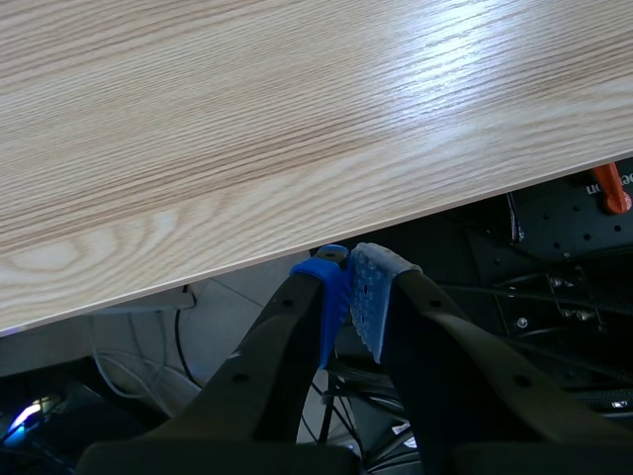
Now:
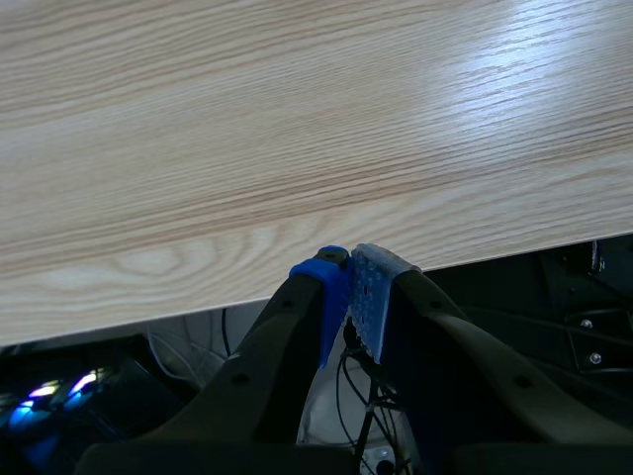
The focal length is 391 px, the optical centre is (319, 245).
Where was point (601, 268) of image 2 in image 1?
[521, 238]
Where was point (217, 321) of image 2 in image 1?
[170, 335]
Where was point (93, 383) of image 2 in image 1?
[37, 414]
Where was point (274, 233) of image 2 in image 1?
[176, 215]
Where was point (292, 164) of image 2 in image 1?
[190, 145]
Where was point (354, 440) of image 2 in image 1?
[317, 437]
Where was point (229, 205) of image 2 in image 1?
[129, 191]
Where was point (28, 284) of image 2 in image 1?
out of view
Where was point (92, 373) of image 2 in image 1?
[35, 403]
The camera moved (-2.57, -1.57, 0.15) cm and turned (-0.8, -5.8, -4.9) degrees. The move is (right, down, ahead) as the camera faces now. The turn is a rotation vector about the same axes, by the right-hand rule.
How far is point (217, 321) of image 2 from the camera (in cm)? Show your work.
Match in image 1: (170, 335)
Lens distortion: small
With the camera's turn undone = (170, 335) rotated by (0.8, 5.8, 4.9) degrees = (208, 315)
Disparity in x = 208 - 217 = -9 px, too small to triangulate
Depth by eye ≈ 100.7 cm
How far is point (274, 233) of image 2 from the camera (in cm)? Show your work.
Match in image 1: (176, 215)
Lens distortion: small
With the camera's turn undone = (176, 215) rotated by (0.8, 5.8, 4.9) degrees = (222, 200)
Disparity in x = 222 - 274 = -52 px
Pixels from centre = 222 - 319 = -97 px
Depth = (focal length · move right - pixels from centre · move ahead) / disparity = (391 · (-2.57) - (-97) · 0.15) / (-52) = (-1004.87 - (-14.55)) / (-52) = -990.32 / (-52) = 19.0 cm
